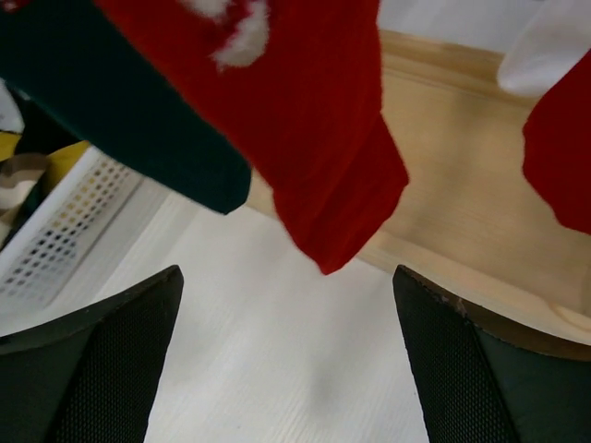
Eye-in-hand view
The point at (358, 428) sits 282mm from the camera.
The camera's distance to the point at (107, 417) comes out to 91mm.
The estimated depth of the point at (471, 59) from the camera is 358mm.
